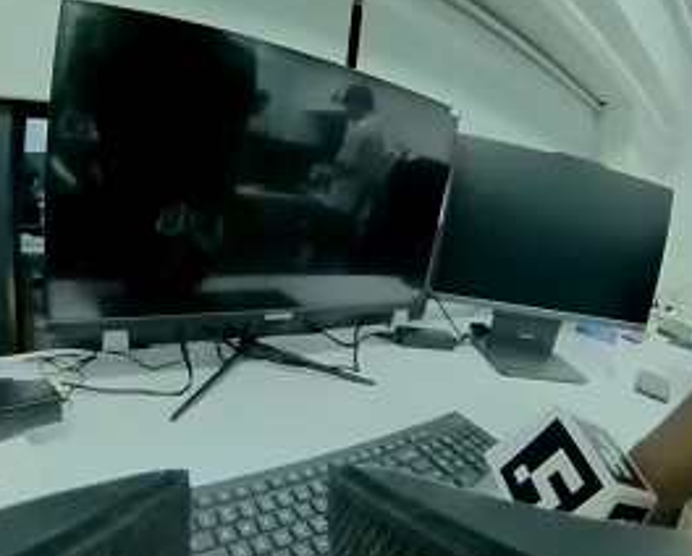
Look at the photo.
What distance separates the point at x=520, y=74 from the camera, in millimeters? 1505 mm, roughly.
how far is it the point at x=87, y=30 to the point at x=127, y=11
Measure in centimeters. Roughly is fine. Approximately 5 cm.
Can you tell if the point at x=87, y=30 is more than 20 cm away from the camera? Yes.
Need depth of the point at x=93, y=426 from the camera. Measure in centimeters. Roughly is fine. Close to 38 cm.
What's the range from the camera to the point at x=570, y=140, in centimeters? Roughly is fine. Depth: 188 cm.
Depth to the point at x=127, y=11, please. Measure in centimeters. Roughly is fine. About 32 cm from the camera.
